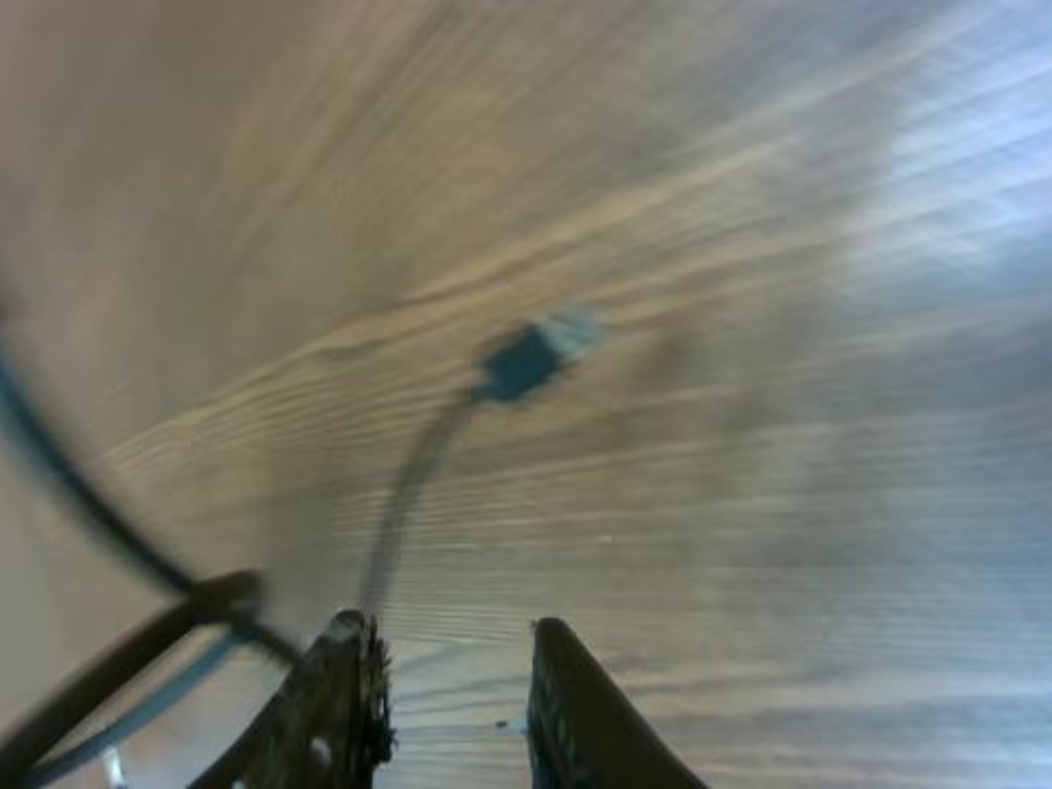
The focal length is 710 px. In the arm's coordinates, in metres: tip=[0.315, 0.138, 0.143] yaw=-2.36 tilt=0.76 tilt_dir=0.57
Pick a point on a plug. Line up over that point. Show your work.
Plug: pixel (535, 349)
Spot straight below the gripper: (831, 404)
Gap right in the picture ≈ -0.107 m
Gap up in the picture ≈ 0.000 m
Picture right, in the arm's axes = (cos(yaw), sin(yaw)) = (cos(-2.36), sin(-2.36)) = (-0.710, -0.704)
Picture up, in the arm's axes = (-sin(yaw), cos(yaw)) = (0.704, -0.710)
Move = gap right × picture right + gap up × picture up = -0.107 × (-0.710, -0.704) + 0.000 × (0.704, -0.710) = (0.076, 0.075) m
Target = tip + move = (0.315, 0.138) + (0.076, 0.075) = (0.391, 0.213) m
Length of the move = √(0.076² + 0.075²) = 0.107 m
Lined up already (within 0.02 m)? 0.107 ≥ 0.02, so no
